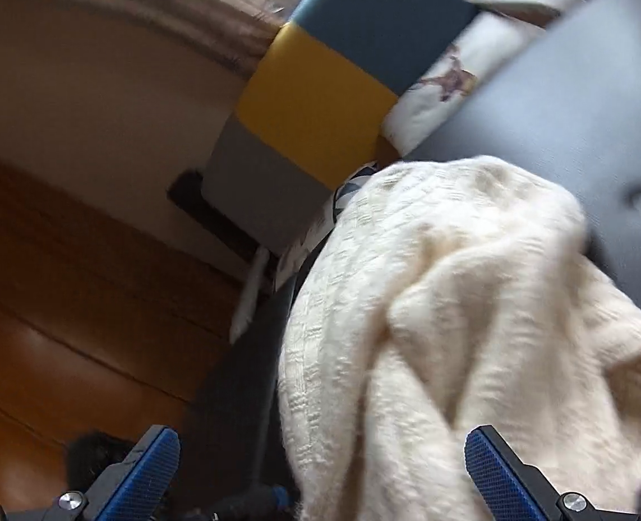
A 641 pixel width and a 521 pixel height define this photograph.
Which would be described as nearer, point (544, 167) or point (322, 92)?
point (544, 167)

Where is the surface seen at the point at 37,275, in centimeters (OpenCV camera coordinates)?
(-127.1, -0.5, 117.5)

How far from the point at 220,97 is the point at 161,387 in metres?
1.191

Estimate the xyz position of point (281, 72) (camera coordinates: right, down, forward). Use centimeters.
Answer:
(-11.5, -57.9, 93.5)

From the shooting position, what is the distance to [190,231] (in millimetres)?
1635

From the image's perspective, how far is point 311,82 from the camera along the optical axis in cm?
92.3

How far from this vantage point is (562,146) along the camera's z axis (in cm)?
21.7

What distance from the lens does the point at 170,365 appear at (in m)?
1.331

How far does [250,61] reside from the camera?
3.479ft

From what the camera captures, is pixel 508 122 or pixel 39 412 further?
pixel 39 412

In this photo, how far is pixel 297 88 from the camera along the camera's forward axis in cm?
94.7

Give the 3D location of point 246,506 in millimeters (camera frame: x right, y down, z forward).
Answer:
(-51, 163, 186)

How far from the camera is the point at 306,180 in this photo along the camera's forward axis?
1.096m

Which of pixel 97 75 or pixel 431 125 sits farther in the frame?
pixel 97 75

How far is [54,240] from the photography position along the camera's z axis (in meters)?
1.317

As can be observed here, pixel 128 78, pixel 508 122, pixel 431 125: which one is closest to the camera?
pixel 508 122

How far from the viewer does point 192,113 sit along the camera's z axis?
4.135 ft

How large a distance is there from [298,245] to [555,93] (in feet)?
2.684

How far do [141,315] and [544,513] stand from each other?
5.230 ft

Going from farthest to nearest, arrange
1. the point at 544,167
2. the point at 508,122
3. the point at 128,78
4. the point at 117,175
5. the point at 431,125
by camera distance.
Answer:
1. the point at 117,175
2. the point at 128,78
3. the point at 431,125
4. the point at 508,122
5. the point at 544,167

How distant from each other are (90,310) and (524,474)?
1.590 metres

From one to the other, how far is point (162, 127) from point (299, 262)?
927 millimetres
